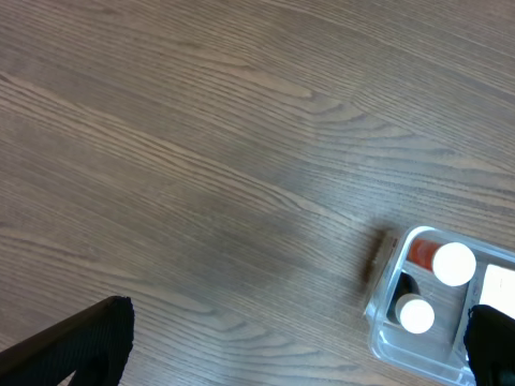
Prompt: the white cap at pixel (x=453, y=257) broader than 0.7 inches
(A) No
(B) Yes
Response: B

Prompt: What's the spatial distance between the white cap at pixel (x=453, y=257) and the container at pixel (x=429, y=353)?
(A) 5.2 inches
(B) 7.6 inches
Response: B

